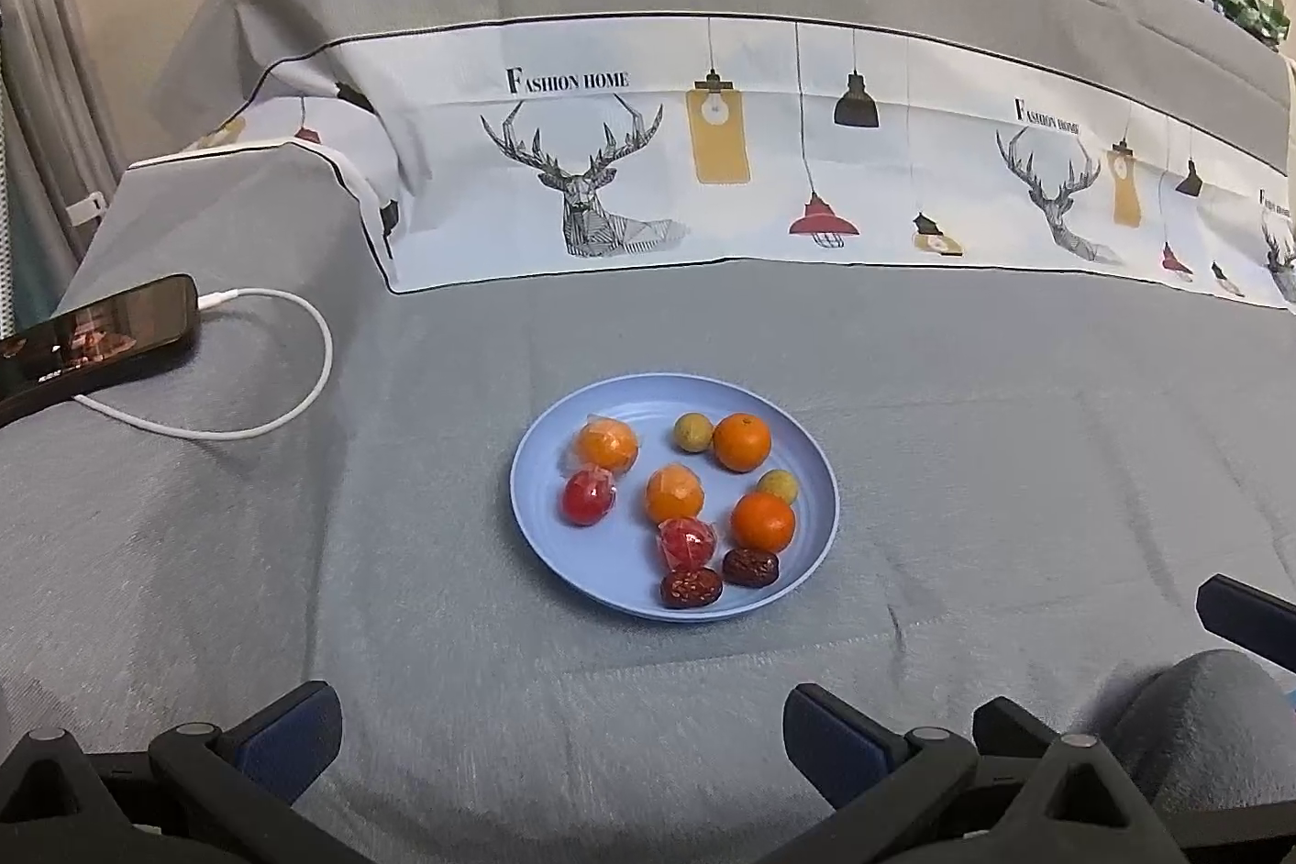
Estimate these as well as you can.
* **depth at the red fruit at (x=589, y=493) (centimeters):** 40.1
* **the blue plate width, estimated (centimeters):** 20.2
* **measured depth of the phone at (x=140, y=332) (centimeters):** 28.8
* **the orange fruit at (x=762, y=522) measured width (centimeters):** 3.8
